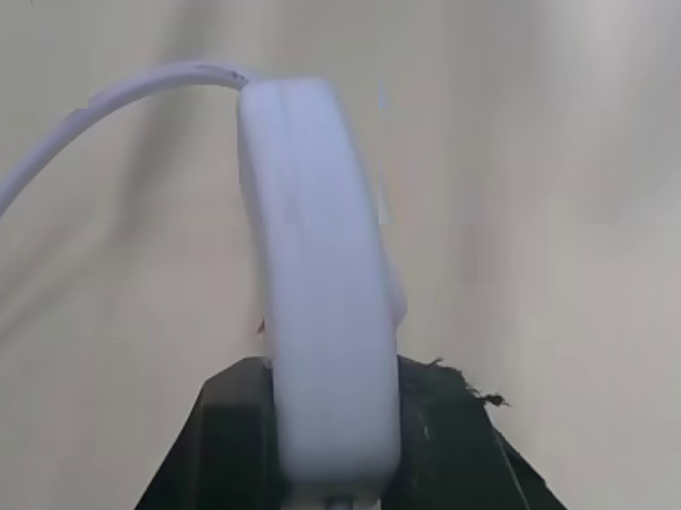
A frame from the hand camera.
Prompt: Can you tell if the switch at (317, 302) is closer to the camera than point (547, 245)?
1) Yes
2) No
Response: 1)

